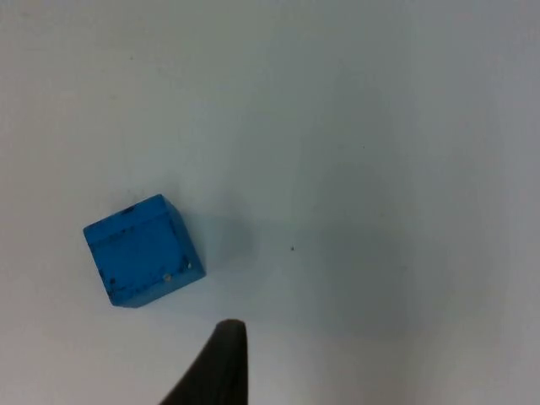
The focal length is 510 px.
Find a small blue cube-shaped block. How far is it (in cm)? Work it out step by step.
Position in the image: (143, 251)
Opposite edges: (124, 210), (162, 295)
Apparent size = sqrt((162 - 124)**2 + (295 - 210)**2) = 93 px
True size ~ 5.9 cm
Distance from the camera = focal length * true size / apparent size = 510 * 5.9 / 93 = 32.4 cm
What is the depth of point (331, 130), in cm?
36.2
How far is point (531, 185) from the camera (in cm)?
34.6
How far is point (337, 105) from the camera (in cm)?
36.6
